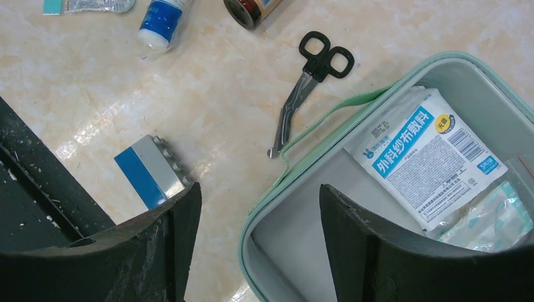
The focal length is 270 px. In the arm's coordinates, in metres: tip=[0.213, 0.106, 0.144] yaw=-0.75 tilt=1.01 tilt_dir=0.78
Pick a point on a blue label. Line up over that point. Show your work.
Blue label: pixel (403, 142)
Where the gripper would land: (254, 190)
Gap right in the picture ≈ 0.135 m
Gap up in the picture ≈ 0.043 m
Picture right, in the arm's axes = (cos(yaw), sin(yaw)) = (cos(-0.75), sin(-0.75)) = (0.732, -0.682)
Picture up, in the arm's axes = (-sin(yaw), cos(yaw)) = (0.682, 0.732)
Move = gap right * picture right + gap up * picture up = 0.135 * (0.732, -0.682) + 0.043 * (0.682, 0.732) = (0.128, -0.061) m
Target = tip + move = (0.213, 0.106) + (0.128, -0.061) = (0.341, 0.045) m
Distance to move = sqrt(0.128^2 + (-0.061)^2) = 0.142 m
Lined up before the move (within 0.02 m)? 0.142 >= 0.02, so no
